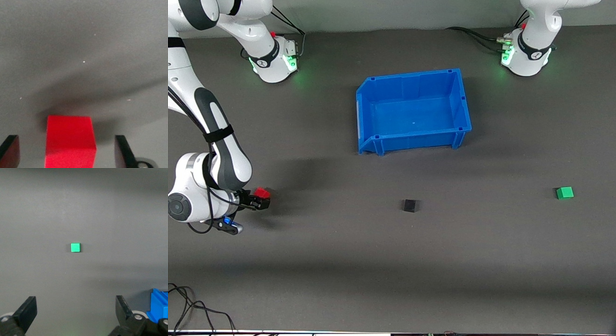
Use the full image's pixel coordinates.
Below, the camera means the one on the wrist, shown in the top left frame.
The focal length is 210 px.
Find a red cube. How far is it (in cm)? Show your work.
Position in the image: (69, 154)
Edges: (45, 148), (96, 150)
Apparent size = √((96 − 45)² + (150 − 148)²) = 51 px
Physical size ≈ 3.3 cm
Depth = focal length × physical size / apparent size = 210 × 3.3 / 51 = 13.6 cm
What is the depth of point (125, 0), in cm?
12.9
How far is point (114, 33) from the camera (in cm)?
13.8
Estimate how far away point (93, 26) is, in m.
0.134
